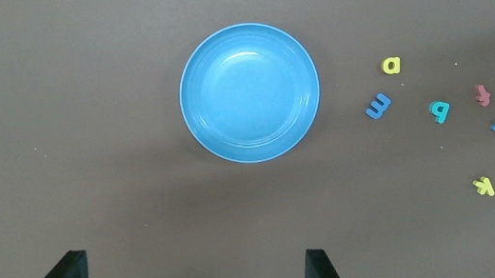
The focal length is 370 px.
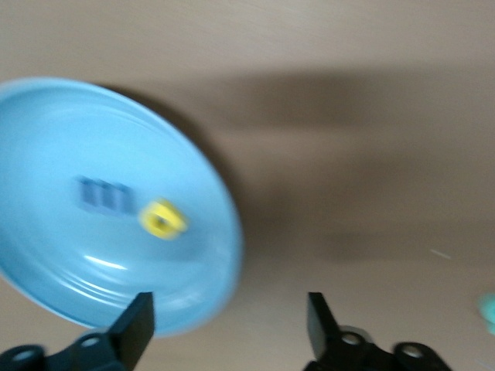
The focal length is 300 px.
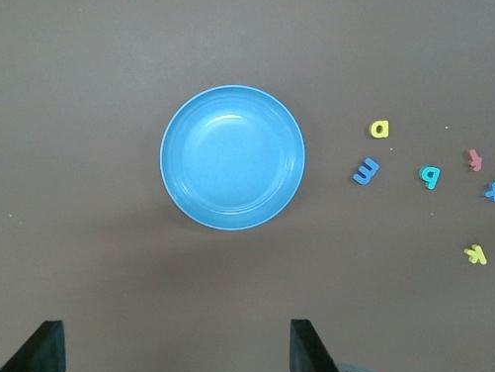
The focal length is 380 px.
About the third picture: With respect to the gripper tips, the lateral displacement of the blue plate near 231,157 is 5cm right.
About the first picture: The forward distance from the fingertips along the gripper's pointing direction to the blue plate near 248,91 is 38cm.
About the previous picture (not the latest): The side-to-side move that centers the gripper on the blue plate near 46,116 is 12cm left.
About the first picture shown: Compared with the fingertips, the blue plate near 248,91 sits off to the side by 5cm right.
